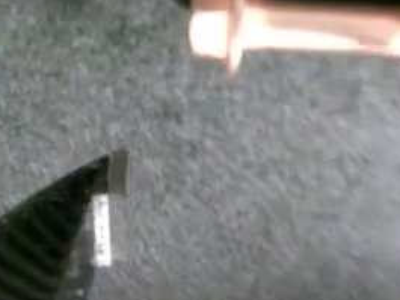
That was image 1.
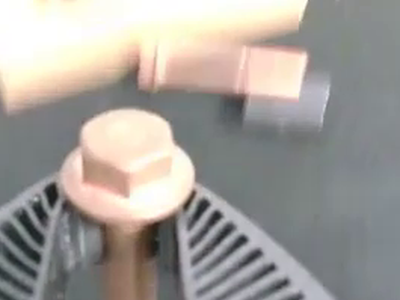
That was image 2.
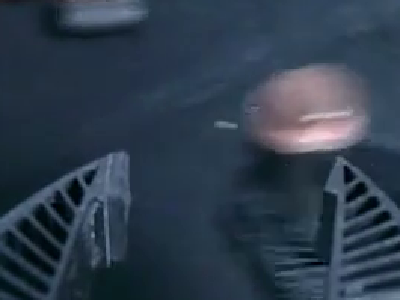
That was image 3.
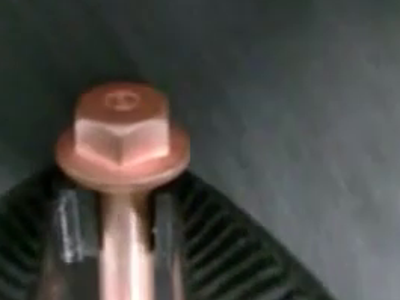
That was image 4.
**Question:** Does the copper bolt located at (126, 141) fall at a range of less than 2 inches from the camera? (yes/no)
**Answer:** No.

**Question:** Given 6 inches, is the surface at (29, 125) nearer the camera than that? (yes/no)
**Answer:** Yes.

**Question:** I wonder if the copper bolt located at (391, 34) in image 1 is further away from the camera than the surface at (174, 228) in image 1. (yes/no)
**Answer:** No.

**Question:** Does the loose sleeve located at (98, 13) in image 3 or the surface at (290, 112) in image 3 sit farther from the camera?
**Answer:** The loose sleeve located at (98, 13) in image 3.

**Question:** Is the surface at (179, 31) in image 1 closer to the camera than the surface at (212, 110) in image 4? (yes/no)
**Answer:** No.

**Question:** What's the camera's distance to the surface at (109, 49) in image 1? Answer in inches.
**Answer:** 5.6 inches.

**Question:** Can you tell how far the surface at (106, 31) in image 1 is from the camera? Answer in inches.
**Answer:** 5.5 inches.

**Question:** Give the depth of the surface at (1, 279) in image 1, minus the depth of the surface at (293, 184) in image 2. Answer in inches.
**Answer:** -7.4 inches.

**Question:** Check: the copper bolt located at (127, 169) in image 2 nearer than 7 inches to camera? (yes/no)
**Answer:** Yes.

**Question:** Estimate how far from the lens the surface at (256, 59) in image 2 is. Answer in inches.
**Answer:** 11.5 inches.

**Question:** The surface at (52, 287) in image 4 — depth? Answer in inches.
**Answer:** 4.1 inches.

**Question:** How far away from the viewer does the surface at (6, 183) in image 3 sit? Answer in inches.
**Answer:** 12.0 inches.

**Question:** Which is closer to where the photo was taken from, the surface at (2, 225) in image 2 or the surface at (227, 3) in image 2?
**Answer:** The surface at (2, 225) in image 2.

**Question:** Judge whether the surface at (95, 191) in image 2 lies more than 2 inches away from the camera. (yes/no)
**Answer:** Yes.

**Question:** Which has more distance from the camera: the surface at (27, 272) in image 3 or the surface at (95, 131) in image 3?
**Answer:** The surface at (95, 131) in image 3.

